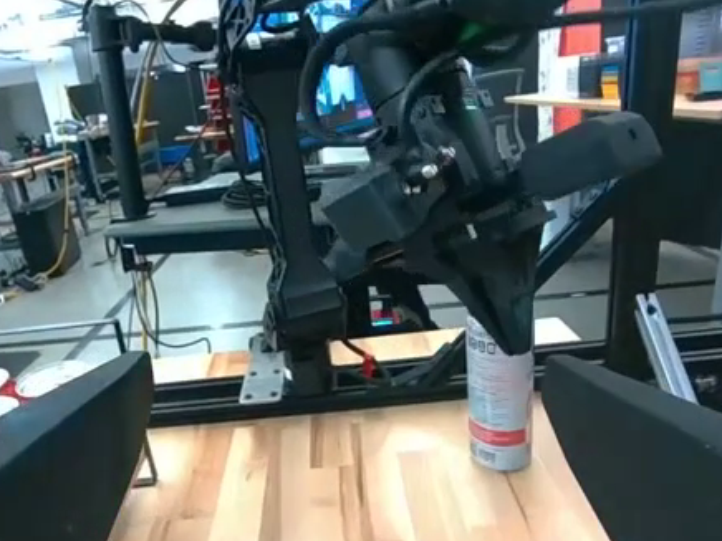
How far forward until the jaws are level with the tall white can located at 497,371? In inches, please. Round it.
12

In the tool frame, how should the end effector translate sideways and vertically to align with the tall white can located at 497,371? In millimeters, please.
right by 158, down by 174

